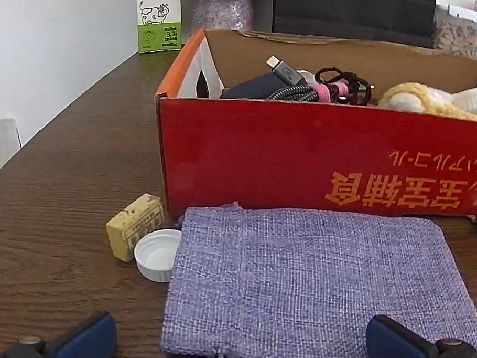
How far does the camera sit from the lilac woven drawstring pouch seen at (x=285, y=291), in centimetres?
around 16 centimetres

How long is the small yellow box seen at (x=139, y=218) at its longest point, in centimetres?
around 4 centimetres

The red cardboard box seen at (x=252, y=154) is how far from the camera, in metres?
around 0.19 metres

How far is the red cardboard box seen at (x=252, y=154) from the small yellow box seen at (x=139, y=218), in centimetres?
around 6 centimetres

